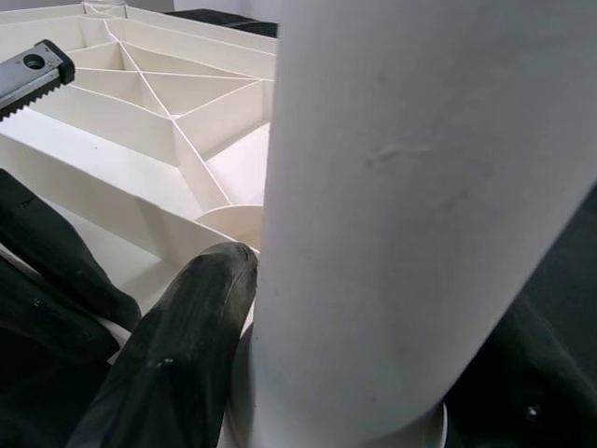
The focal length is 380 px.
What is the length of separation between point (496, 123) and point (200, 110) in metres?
0.261

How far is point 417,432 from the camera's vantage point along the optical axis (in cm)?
6.0

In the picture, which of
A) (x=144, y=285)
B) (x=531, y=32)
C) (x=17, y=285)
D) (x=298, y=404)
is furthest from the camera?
(x=144, y=285)

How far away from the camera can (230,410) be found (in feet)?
0.229

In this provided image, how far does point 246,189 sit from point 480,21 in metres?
0.204

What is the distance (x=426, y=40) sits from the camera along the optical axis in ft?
0.120

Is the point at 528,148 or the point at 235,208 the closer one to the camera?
the point at 528,148

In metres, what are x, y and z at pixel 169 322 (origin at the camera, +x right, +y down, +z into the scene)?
(-0.020, 0.017, 0.060)

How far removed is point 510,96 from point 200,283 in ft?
0.180

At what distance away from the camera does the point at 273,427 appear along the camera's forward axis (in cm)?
6.2

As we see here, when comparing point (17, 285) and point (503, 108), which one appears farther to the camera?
point (17, 285)

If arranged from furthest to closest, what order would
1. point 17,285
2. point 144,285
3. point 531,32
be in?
point 144,285 → point 17,285 → point 531,32

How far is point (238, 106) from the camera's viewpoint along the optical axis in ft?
0.991

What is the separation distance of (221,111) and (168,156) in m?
0.061

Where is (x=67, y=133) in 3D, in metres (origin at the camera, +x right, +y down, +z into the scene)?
(-0.167, -0.061, 0.272)

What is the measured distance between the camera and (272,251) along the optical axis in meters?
0.053

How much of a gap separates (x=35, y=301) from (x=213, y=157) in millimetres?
164

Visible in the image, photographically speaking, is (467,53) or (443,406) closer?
(467,53)

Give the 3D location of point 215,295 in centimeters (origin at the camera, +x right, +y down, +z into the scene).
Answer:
(-1.4, 1.4, 6.6)

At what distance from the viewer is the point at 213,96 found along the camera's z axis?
0.309 metres

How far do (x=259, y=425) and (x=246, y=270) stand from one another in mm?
29

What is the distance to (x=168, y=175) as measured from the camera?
0.245m

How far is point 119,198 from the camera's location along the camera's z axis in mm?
180
